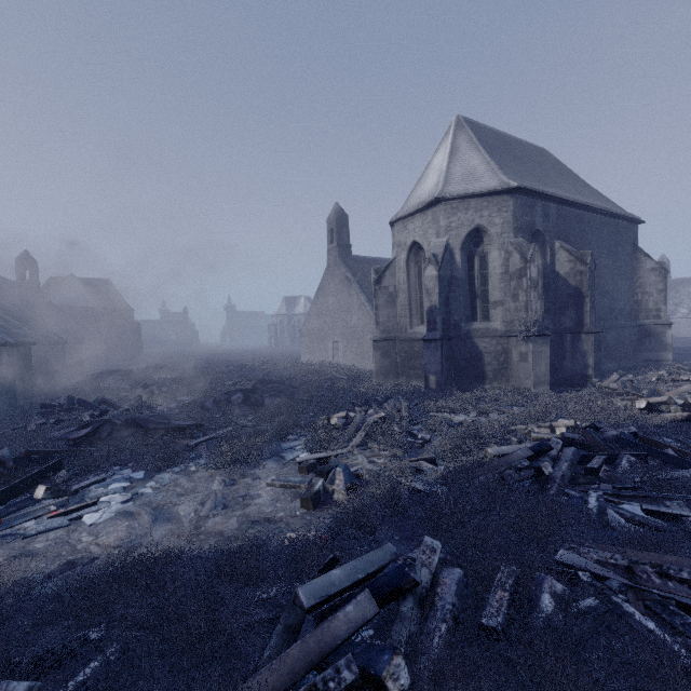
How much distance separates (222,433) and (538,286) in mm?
11045

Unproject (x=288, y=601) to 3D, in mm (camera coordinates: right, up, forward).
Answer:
(-501, -2266, 3053)

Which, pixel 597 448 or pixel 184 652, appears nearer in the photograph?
pixel 184 652

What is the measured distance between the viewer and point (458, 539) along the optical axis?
4.00 meters

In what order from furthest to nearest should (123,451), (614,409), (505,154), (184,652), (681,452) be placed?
(505,154)
(614,409)
(123,451)
(681,452)
(184,652)

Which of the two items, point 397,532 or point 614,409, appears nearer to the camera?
point 397,532

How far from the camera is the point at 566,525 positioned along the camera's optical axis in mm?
4078

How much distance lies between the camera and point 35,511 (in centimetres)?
537

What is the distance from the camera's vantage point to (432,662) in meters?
2.30

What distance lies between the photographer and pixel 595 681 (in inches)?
90.7

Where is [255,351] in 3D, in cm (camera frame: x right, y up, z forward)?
(-1664, -110, 6378)

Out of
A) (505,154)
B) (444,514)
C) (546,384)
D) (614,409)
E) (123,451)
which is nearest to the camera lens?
(444,514)

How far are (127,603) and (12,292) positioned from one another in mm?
35551

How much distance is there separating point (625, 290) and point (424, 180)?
11.5 m

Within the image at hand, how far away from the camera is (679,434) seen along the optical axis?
7.45 m

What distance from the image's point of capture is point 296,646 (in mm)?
2461

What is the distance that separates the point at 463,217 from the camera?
1304 centimetres

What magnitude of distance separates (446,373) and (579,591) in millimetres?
9952

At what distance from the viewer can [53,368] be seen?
2009cm

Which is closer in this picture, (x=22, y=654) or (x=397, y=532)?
(x=22, y=654)

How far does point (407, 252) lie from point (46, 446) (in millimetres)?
13388

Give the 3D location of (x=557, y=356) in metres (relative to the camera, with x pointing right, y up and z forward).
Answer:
(8.58, -0.46, 13.98)

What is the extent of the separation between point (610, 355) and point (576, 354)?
4.27 m
